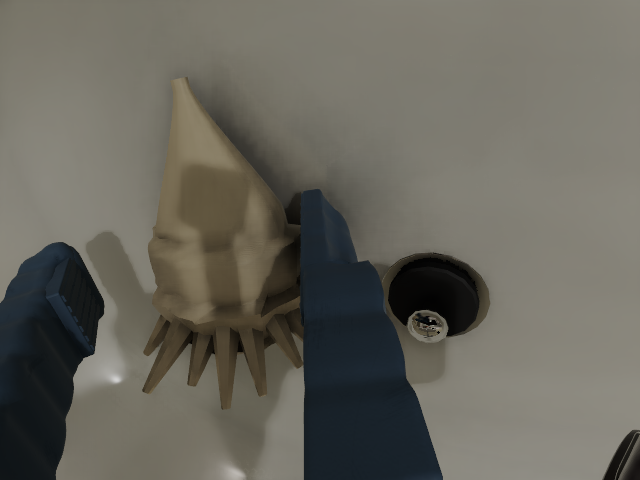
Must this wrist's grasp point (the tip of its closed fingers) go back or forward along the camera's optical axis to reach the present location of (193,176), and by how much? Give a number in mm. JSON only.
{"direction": "back", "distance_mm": 21}

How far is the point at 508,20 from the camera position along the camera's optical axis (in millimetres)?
139

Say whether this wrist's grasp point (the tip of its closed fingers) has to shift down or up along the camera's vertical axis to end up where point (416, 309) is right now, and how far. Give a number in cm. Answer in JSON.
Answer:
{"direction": "down", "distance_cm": 4.1}

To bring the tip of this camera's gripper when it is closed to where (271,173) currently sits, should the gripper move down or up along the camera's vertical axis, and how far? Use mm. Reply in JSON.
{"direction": "up", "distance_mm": 27}

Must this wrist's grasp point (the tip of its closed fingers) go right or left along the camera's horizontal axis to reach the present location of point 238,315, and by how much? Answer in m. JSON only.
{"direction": "left", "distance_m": 0.029}

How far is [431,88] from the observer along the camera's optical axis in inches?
6.26

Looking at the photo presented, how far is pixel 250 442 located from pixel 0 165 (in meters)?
0.235

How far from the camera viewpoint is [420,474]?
0.200ft

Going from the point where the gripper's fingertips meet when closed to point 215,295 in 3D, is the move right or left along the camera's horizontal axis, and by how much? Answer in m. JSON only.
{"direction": "left", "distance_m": 0.040}

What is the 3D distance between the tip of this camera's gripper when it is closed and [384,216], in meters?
0.039

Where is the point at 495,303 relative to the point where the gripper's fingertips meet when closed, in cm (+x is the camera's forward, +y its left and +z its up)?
(0.5, -9.5, -3.9)

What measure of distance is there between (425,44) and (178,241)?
0.131 metres

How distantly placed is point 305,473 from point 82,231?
9.66 inches

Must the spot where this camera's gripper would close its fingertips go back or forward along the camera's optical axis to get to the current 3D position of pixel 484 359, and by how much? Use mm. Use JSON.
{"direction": "forward", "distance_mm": 25}

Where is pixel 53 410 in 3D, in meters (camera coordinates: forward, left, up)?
(0.119, 0.081, -0.052)

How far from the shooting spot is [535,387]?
0.709ft

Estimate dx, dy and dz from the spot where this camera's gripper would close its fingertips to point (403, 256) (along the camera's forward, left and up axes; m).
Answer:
(0.010, -0.050, -0.016)

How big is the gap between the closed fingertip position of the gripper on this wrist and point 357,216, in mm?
28

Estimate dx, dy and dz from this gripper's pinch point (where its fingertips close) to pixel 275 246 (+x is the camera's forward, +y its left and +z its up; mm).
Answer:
(-16, 13, -10)

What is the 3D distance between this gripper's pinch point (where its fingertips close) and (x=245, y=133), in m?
0.056
